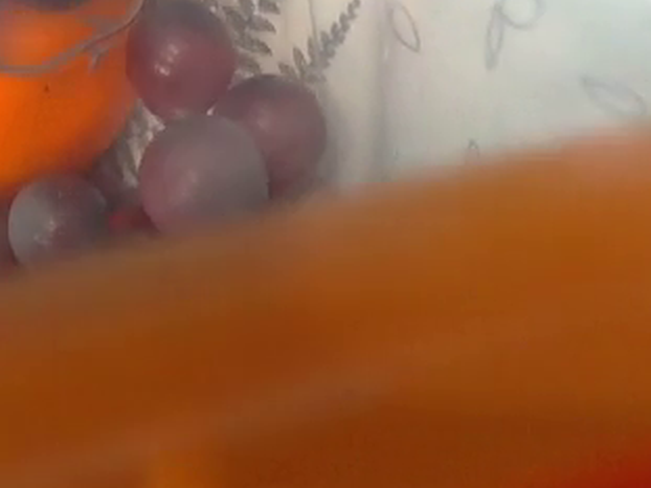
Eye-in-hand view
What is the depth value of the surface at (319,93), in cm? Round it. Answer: 16 centimeters.
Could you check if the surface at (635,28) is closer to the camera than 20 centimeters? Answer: Yes.
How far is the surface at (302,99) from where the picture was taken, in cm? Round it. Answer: 15 centimeters.
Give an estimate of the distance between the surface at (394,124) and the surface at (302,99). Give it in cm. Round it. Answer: 2 centimeters.
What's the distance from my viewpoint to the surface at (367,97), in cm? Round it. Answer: 16 centimeters.
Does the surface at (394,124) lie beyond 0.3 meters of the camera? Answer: No.
